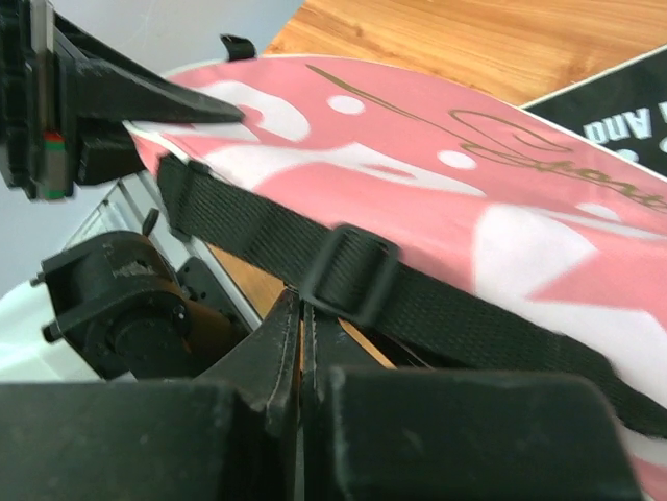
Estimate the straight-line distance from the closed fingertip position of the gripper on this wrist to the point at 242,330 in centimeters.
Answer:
22.8

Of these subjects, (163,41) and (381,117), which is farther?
(163,41)

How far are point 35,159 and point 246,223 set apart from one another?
10.7 cm

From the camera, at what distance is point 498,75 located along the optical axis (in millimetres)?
348

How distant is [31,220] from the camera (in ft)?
1.709

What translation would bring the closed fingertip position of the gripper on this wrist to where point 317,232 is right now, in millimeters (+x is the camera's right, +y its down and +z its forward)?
(12, -22, -28)

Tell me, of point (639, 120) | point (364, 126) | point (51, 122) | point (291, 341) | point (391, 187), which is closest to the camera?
point (291, 341)

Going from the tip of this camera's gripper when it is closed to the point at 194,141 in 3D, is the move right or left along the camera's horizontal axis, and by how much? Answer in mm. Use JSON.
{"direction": "left", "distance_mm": 37}

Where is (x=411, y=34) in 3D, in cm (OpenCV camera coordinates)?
(7.0, -19.5, 40.9)

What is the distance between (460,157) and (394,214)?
0.366 ft

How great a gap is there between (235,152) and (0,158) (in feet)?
0.365

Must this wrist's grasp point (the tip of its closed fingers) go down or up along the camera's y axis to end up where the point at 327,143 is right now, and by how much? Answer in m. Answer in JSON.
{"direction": "up", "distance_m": 0.069}

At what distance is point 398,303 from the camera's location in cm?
11.4

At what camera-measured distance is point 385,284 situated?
11.4cm

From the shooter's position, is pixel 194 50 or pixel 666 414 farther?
pixel 194 50

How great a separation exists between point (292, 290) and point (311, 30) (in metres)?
0.424

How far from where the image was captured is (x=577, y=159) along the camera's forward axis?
0.819ft

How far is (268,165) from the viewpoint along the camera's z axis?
0.479 ft

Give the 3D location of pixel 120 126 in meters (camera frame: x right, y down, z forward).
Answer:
(-0.092, -0.053, 0.186)

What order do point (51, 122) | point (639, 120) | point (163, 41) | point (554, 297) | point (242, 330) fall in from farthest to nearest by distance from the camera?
point (163, 41)
point (242, 330)
point (639, 120)
point (51, 122)
point (554, 297)

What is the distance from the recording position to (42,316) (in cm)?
24.3

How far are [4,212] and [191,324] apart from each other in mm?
370

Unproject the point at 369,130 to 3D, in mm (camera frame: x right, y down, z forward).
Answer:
(18, -62, 233)

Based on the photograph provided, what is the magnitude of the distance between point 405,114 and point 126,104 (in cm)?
14.7

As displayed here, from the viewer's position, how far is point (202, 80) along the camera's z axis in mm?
249

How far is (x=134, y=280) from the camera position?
0.845 ft

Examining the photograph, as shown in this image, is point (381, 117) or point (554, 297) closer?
point (554, 297)
